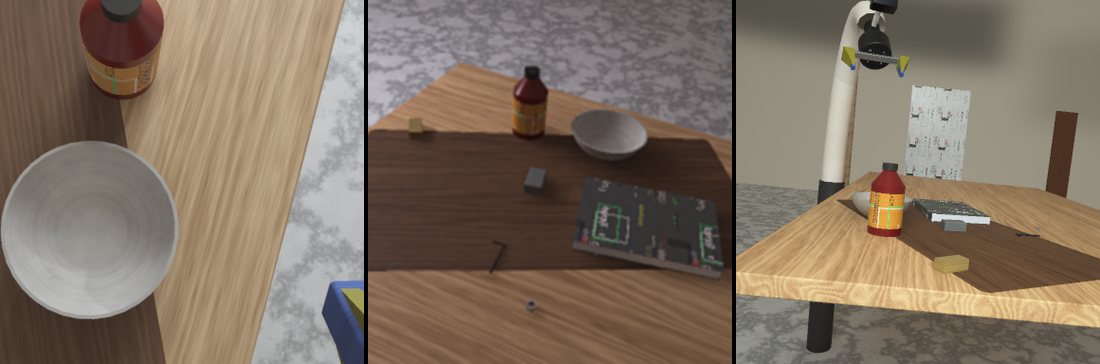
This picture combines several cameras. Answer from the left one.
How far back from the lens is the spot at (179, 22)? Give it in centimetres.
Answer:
51.1 cm
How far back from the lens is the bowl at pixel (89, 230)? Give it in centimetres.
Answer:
46.6 cm
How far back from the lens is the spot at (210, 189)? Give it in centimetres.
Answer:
48.9 cm
